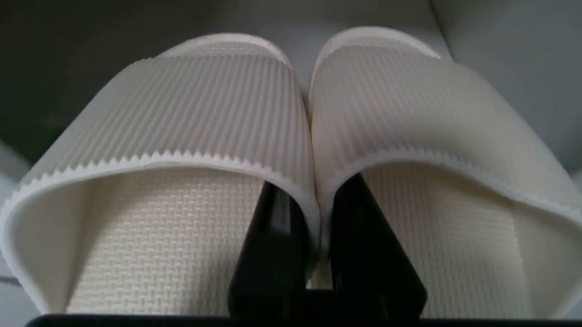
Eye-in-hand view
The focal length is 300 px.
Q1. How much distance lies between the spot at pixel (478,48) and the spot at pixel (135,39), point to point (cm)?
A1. 28.0 cm

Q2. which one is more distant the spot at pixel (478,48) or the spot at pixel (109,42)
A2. The spot at pixel (109,42)

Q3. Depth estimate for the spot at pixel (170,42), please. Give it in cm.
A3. 26.4 cm

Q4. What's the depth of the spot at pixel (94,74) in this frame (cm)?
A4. 24.3 cm

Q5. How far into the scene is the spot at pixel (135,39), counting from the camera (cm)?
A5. 26.0 cm

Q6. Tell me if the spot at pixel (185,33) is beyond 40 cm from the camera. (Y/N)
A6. N

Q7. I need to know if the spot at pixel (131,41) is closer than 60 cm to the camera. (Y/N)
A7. Y

